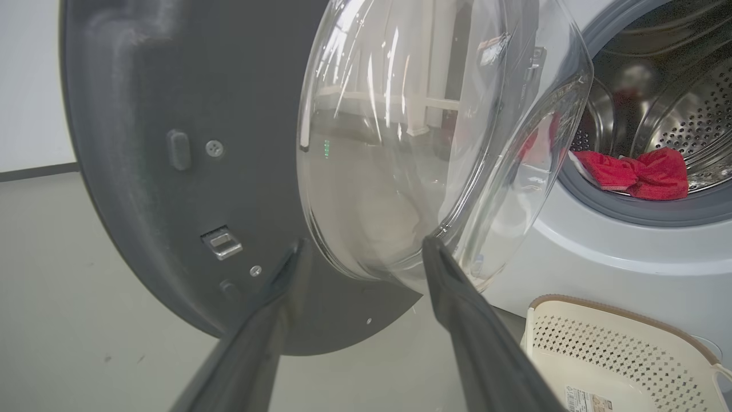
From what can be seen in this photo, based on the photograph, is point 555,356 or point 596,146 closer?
point 555,356

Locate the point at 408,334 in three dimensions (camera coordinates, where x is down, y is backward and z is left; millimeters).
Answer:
(248, -603, -91)

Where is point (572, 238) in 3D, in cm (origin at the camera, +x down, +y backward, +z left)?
(3.3, -48.7, -36.4)

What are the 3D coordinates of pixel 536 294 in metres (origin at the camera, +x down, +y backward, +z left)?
(0.152, -0.558, -0.344)

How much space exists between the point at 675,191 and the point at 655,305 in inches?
7.54

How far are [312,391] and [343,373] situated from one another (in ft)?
0.208

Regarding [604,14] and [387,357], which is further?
[387,357]

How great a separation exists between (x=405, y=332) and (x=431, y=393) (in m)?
0.128

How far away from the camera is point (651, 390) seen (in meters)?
0.471

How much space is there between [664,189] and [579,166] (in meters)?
0.128

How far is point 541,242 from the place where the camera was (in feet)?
1.648

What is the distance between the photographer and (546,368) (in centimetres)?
53.9

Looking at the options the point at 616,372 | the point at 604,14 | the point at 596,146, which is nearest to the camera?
the point at 604,14

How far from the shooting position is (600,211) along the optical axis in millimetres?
445

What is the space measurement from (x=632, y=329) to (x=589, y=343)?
0.078 m

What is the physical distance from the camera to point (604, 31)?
1.119 feet

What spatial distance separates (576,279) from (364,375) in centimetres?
43.3

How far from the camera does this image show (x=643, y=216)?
417mm

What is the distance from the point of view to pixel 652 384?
47.2 centimetres

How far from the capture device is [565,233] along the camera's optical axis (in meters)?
0.488

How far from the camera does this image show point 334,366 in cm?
54.5

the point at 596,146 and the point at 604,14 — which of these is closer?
the point at 604,14

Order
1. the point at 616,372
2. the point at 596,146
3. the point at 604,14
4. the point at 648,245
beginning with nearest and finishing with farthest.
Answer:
1. the point at 604,14
2. the point at 648,245
3. the point at 616,372
4. the point at 596,146
